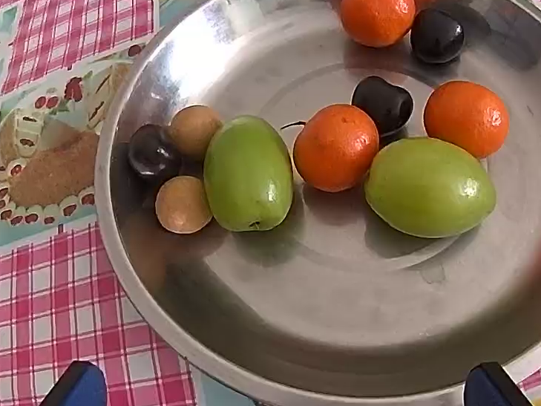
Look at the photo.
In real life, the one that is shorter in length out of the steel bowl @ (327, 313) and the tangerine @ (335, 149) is the tangerine.
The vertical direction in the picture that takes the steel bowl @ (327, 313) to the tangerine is up.
